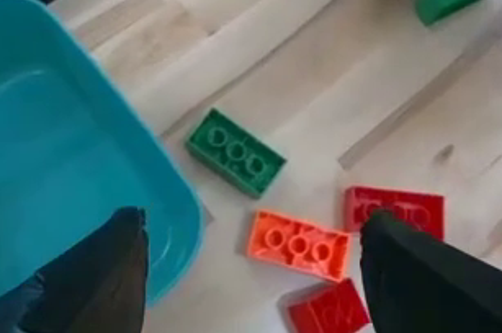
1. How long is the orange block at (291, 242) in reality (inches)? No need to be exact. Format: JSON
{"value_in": 3}
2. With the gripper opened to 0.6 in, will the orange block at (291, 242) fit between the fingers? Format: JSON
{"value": false}
